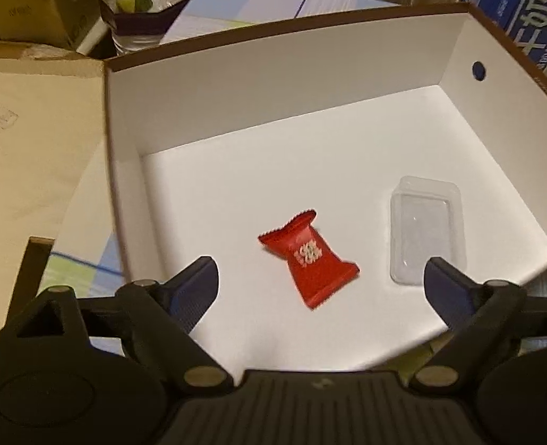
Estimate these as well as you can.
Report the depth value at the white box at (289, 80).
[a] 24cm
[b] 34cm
b
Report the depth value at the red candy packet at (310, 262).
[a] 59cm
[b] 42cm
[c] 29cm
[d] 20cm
c
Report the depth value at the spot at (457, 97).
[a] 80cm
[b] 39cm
b
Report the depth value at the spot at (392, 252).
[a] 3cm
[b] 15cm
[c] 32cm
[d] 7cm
c
